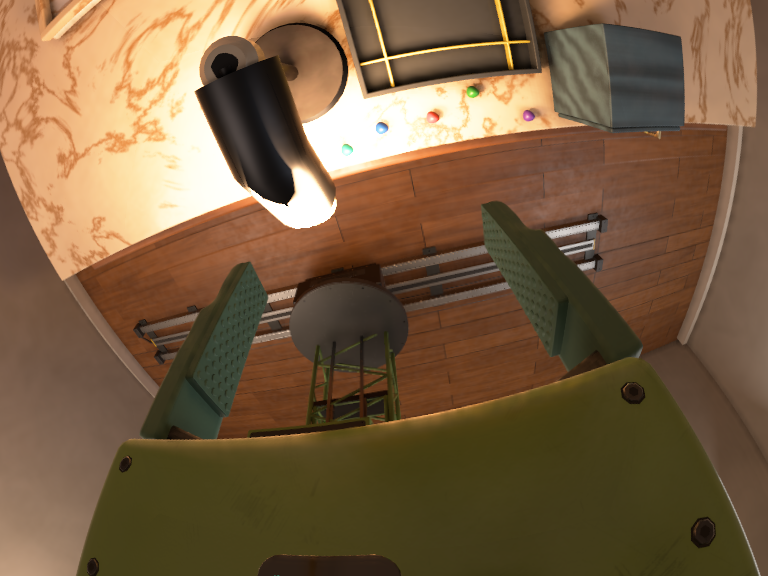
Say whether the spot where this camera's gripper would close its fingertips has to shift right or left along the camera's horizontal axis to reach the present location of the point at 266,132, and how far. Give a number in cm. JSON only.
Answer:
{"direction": "left", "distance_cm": 8.3}

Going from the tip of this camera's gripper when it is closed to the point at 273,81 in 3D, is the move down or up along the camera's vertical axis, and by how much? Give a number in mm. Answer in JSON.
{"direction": "up", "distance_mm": 142}

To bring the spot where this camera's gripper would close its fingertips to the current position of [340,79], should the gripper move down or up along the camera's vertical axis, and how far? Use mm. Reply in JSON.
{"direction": "up", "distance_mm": 279}

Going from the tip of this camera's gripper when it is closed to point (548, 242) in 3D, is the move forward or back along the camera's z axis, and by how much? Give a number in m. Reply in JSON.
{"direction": "back", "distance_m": 0.047}

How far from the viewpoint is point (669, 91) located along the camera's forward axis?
0.935 ft

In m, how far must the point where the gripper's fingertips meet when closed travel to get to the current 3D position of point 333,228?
1.254

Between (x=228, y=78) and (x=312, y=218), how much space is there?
17.4cm

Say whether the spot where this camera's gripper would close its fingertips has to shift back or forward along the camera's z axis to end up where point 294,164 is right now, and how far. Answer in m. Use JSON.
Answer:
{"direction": "forward", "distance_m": 0.109}

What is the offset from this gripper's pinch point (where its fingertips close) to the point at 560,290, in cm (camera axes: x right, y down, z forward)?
(5.4, 1.6, -6.5)

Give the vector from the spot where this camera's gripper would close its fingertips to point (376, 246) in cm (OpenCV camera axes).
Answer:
(-2.4, -16.2, 127.4)

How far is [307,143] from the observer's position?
10.42 inches

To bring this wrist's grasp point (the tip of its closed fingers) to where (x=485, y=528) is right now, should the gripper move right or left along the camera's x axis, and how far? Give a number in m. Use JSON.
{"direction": "right", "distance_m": 0.020}

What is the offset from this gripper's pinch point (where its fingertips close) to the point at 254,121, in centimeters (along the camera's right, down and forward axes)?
(-9.0, -11.0, 7.2)

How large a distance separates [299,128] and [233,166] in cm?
6.4

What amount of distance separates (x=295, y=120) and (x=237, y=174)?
0.066 m

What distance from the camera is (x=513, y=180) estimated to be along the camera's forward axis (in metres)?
1.268

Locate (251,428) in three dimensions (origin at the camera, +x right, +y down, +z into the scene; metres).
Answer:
(-0.988, 1.048, 2.203)

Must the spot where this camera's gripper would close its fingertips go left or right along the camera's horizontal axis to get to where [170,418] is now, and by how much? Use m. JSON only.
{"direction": "left", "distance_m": 0.052}

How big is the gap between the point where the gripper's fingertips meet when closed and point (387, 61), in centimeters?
39.7

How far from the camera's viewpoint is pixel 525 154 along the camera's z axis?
1.203m
